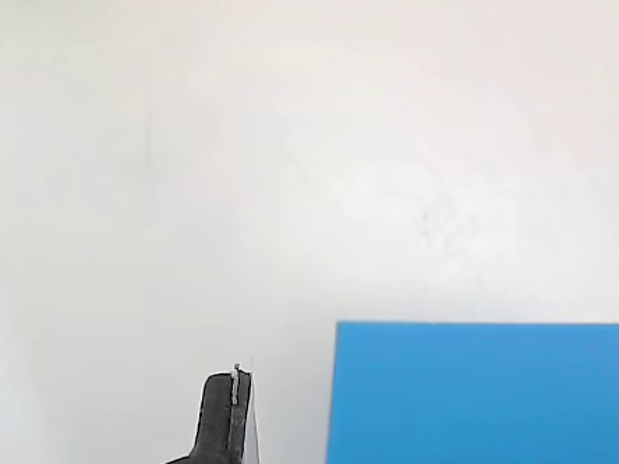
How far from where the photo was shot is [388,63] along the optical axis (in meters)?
0.241

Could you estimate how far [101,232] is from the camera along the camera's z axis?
0.238 m

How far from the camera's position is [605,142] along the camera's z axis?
0.223 meters

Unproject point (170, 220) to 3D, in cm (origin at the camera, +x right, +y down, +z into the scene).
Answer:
(-3.4, -0.3, 23.5)

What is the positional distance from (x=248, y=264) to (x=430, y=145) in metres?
0.052

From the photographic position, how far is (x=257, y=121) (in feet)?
0.793

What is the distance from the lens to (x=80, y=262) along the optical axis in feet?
0.775

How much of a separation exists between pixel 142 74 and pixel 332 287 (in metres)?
0.082

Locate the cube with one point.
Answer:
[480,445]

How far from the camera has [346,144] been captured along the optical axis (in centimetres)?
23.4

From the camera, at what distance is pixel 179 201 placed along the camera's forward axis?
237mm

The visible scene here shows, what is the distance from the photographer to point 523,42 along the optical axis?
0.778ft

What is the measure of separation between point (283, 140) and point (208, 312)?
47mm

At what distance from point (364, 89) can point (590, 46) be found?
0.195 feet

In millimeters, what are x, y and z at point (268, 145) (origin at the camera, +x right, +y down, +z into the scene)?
(-10, -21, 238)
